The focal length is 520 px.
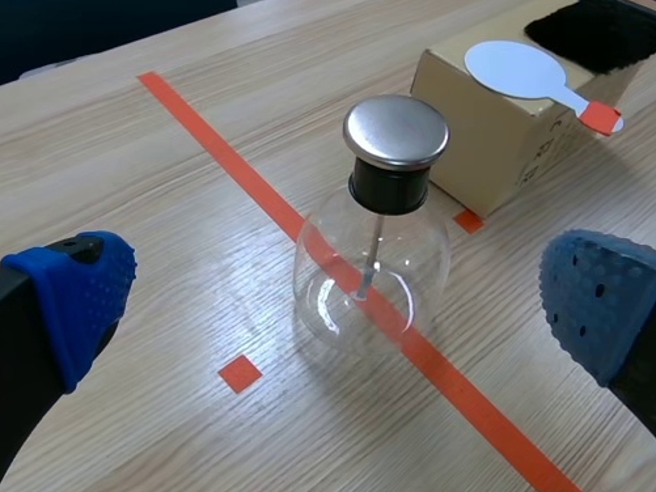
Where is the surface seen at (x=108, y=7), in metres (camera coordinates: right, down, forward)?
(-0.242, -0.263, 0.541)

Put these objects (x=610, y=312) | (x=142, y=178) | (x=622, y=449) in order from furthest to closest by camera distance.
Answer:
1. (x=142, y=178)
2. (x=622, y=449)
3. (x=610, y=312)

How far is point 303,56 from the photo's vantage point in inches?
21.12

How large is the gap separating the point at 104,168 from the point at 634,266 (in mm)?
411

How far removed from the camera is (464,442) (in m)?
0.303

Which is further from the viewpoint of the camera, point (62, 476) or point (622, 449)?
point (622, 449)

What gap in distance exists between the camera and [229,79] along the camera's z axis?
50.2cm

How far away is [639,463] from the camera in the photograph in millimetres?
305

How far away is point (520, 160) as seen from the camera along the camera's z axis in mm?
373

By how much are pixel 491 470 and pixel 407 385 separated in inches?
2.53

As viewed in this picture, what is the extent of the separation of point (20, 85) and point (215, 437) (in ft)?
1.292

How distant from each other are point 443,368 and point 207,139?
0.273m

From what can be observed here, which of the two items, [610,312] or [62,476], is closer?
[610,312]

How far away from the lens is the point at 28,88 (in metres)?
0.469

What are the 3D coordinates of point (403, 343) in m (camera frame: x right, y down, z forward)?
(0.049, 0.063, 0.339)

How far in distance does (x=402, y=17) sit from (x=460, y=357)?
17.04 inches

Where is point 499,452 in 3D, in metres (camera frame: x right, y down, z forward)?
(0.098, 0.118, 0.301)

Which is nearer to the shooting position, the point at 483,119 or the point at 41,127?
the point at 483,119

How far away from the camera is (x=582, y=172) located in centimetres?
45.9

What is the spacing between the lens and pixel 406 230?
0.892 feet

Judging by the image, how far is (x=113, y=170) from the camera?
0.412 m

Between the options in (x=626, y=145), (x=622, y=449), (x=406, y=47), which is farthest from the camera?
(x=406, y=47)

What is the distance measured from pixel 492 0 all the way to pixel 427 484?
1.927ft
